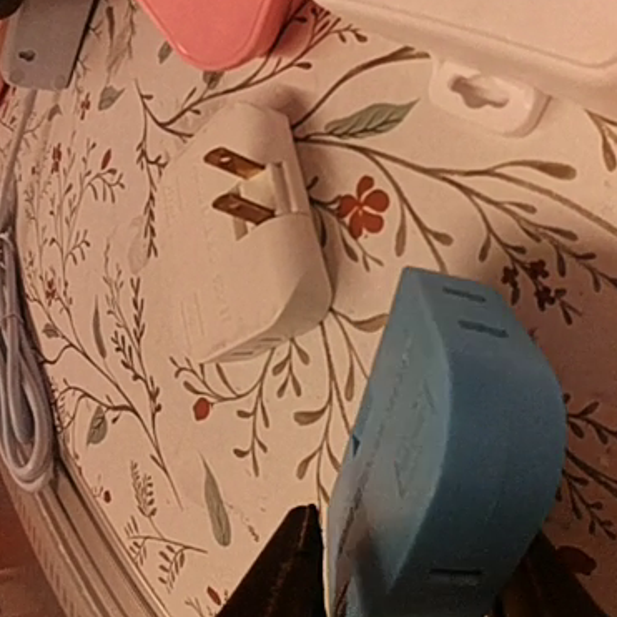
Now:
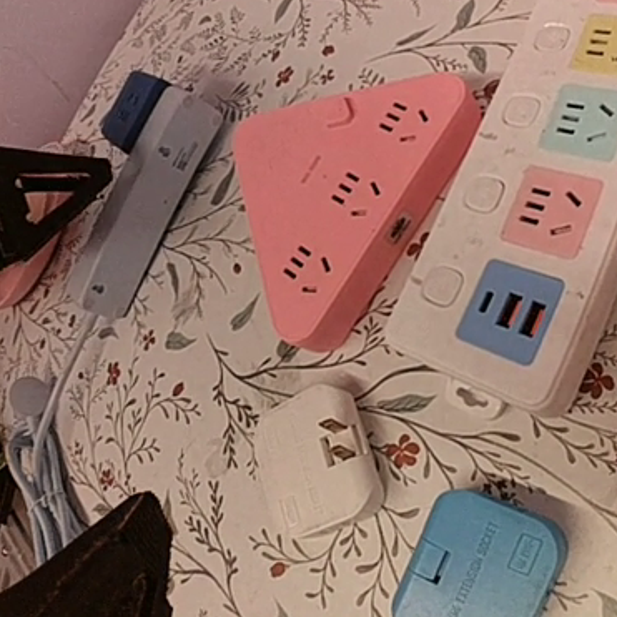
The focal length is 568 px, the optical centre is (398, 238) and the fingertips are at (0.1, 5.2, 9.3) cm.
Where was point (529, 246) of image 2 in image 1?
out of view
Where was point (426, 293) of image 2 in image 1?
out of view
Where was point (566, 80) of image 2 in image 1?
out of view
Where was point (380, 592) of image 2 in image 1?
[328, 460]
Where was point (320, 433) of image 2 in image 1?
[228, 182]
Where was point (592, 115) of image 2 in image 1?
out of view
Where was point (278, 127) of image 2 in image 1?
out of view
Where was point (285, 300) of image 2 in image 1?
out of view
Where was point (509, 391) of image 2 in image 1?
[546, 42]
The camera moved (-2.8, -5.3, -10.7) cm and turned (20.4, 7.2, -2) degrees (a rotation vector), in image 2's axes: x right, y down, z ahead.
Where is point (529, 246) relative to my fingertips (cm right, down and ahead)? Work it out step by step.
Match in image 1: out of view, so can't triangulate
Estimated depth ≈ 21.1 cm
Right of the camera = (x − centre x) × depth / focal length = (529 − 398) × 21.1 / 568 = 4.9 cm
Down from the camera = (y − centre y) × depth / focal length = (246 − 238) × 21.1 / 568 = 0.3 cm
Offset = (right, down, depth) − fingertips = (4.9, 0.3, 21.1) − (0.1, 5.2, 9.3) = (4.8, -4.9, 11.8) cm
Would closing now pinch that exact spot? no
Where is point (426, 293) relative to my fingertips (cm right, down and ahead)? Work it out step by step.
Match in image 1: out of view, so can't triangulate
Estimated depth ≈ 22.7 cm
Right of the camera = (x − centre x) × depth / focal length = (426 − 398) × 22.7 / 568 = 1.1 cm
Down from the camera = (y − centre y) × depth / focal length = (293 − 238) × 22.7 / 568 = 2.2 cm
Offset = (right, down, depth) − fingertips = (1.1, 2.2, 22.7) − (0.1, 5.2, 9.3) = (1.0, -3.0, 13.4) cm
Would closing now pinch that exact spot? no
